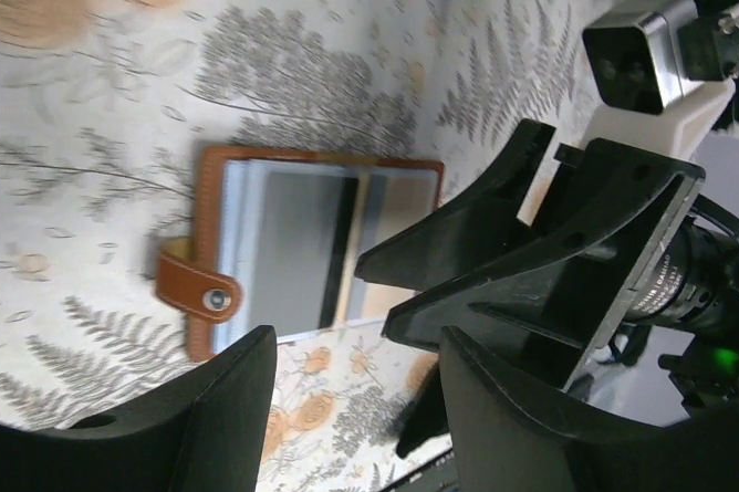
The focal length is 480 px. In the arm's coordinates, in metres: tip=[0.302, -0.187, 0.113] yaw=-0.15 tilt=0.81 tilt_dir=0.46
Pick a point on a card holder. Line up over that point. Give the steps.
Card holder: at (297, 209)
Spot straight below the gripper: (228, 244)
Gap right in the picture ≈ 0.036 m
Gap up in the picture ≈ 0.009 m
Picture right, in the arm's axes = (cos(yaw), sin(yaw)) = (cos(-0.15), sin(-0.15)) = (0.989, -0.149)
Picture up, in the arm's axes = (-sin(yaw), cos(yaw)) = (0.149, 0.989)
Move = gap right · picture right + gap up · picture up = 0.036 · (0.989, -0.149) + 0.009 · (0.149, 0.989) = (0.037, 0.004) m
New position = tip + move = (0.302, -0.187) + (0.037, 0.004) = (0.339, -0.183) m
Distance to move = √(0.037² + 0.004²) = 0.037 m
Lined up before the move (within 0.02 m)? 0.037 ≥ 0.02, so no
